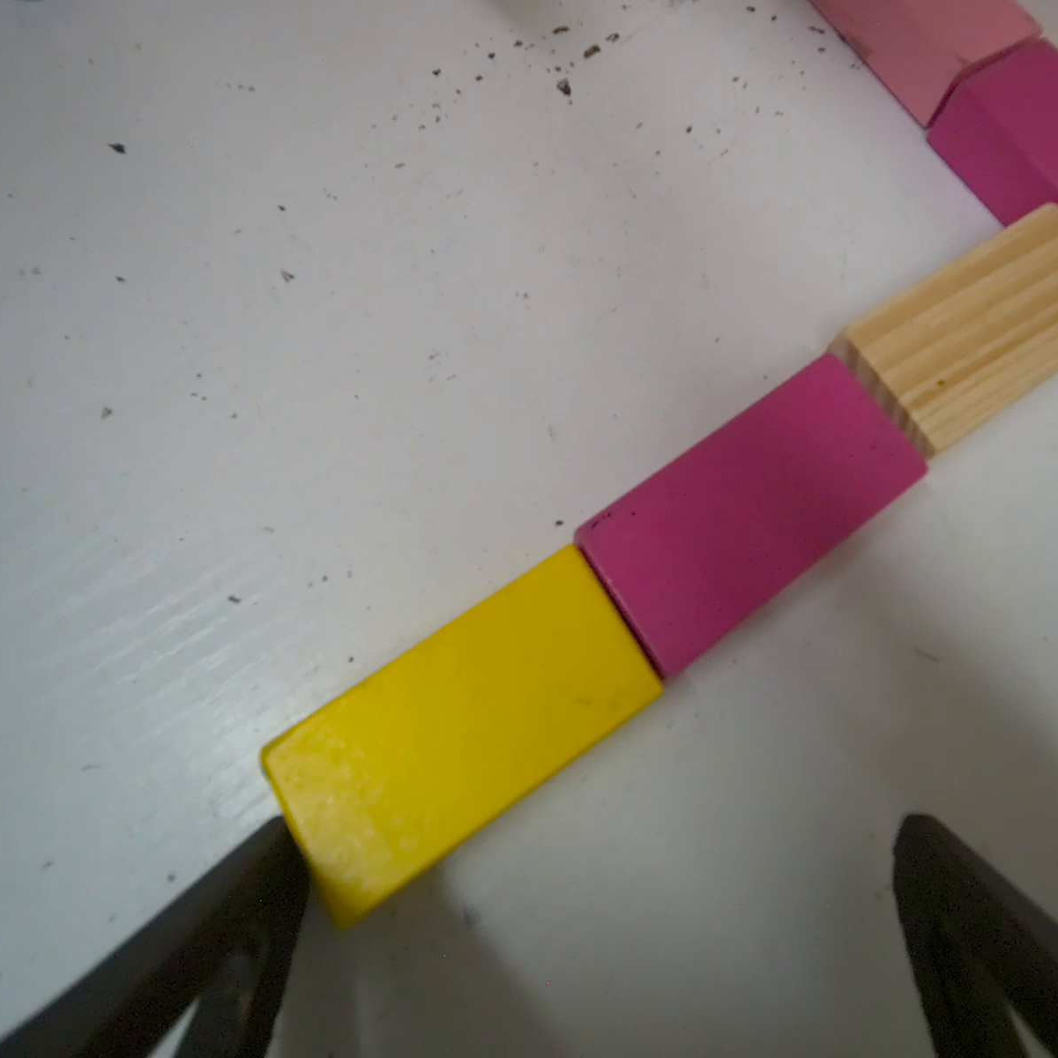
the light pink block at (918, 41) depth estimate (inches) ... 5.7
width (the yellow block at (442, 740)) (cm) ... 2.8
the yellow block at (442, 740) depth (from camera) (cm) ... 9.5
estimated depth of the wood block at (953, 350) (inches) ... 4.7
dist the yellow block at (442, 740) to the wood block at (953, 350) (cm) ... 11.8
